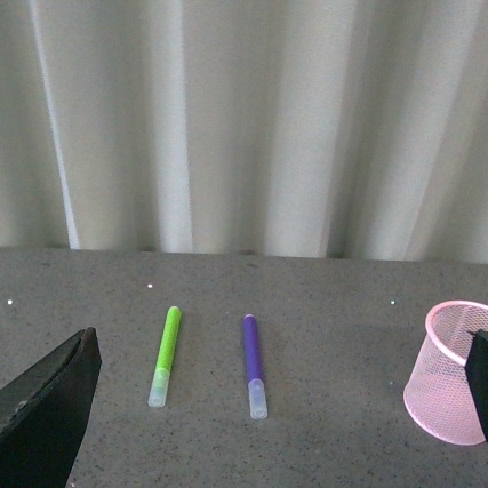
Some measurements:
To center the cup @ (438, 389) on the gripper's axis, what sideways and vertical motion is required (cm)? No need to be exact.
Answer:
16cm right, then 22cm down
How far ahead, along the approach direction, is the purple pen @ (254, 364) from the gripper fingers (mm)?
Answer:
approximately 267mm
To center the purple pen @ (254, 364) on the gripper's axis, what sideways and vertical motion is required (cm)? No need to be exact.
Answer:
1cm right, then 26cm down
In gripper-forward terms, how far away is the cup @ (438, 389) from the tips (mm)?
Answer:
approximately 192mm
